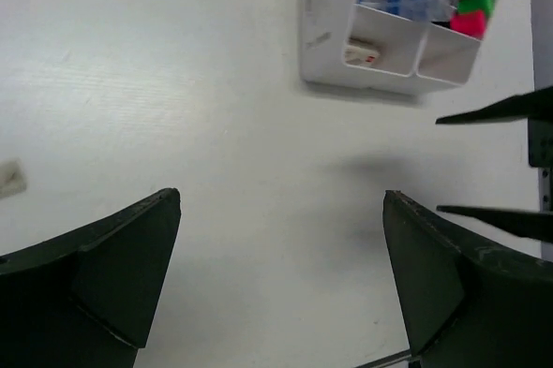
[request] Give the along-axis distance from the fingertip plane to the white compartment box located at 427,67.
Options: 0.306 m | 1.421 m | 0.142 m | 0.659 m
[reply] 0.306 m
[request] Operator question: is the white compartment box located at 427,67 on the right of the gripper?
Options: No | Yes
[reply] Yes
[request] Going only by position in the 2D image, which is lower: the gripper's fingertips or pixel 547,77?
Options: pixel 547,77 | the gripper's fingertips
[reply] the gripper's fingertips
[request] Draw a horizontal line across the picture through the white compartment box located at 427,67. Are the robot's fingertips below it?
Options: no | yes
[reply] yes
